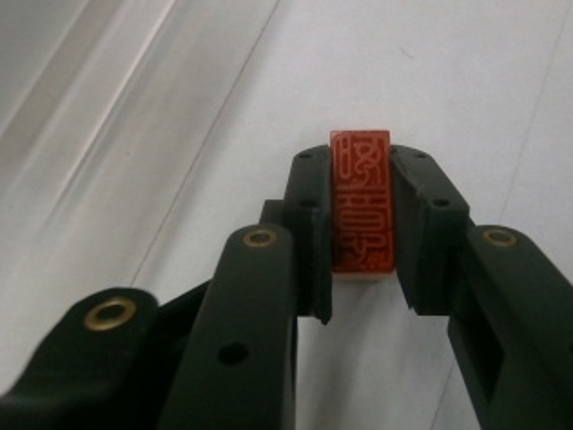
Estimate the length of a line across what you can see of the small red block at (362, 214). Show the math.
Physical size ≈ 3.8 cm
Edges: (360, 130), (364, 272)
Size in pixels = √((364 - 360)² + (272 - 130)²) = 142 px
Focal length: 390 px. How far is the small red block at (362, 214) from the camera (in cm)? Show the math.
Depth = focal length · physical size / size in pixels = 390 · 3.8 / 142 = 10.4 cm
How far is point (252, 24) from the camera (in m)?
0.13
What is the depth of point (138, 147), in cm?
12.2
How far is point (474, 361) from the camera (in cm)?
7.5
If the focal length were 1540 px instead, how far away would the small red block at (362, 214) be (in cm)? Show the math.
Depth = focal length · physical size / size in pixels = 1540 · 3.8 / 142 = 41.2 cm
